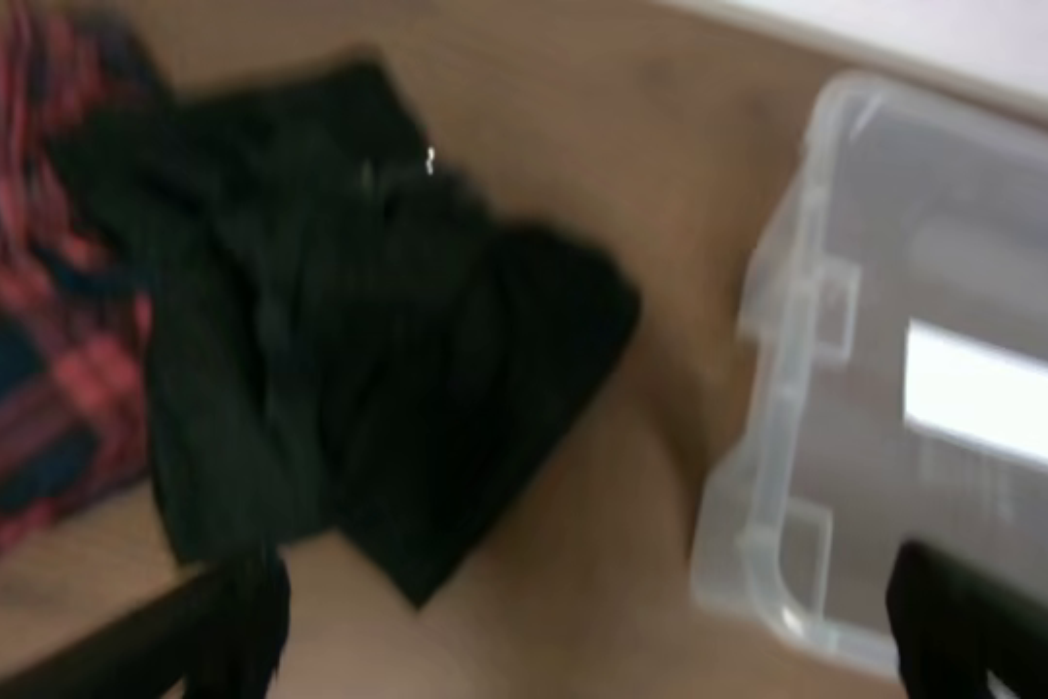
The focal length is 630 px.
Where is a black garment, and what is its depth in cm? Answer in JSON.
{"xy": [391, 332], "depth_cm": 30.5}
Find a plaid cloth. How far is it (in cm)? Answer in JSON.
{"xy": [47, 307], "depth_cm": 31.1}
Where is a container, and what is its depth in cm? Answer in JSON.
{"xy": [965, 317], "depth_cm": 42.6}
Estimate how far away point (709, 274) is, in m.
0.421
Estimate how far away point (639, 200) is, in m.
0.435
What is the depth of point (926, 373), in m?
0.404
